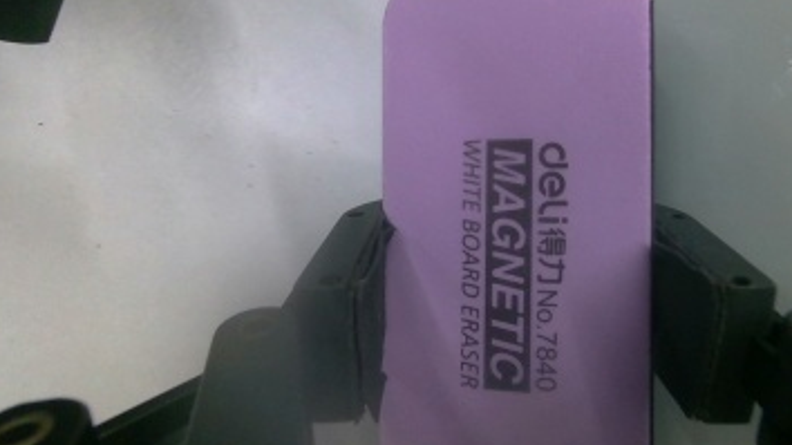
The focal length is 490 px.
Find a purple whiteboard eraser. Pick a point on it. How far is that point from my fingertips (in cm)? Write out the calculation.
Where the fingertips would meet: pixel (505, 235), depth ≈ 11.2 cm
Purple whiteboard eraser: pixel (517, 50), depth ≈ 8.5 cm
Forward = object depth − fingertip depth = 8.5 − 11.2 = -2.7 cm
Right of the fingertips ≈ 0.0 cm
Down from the fingertips ≈ -3.4 cm
Total distance = √(forward² + right² + down²) = √((-2.7)² + 0.0² + (-3.4)²) = 4.3 cm
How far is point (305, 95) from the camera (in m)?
0.18
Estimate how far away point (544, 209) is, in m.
0.08
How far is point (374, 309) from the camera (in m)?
0.08
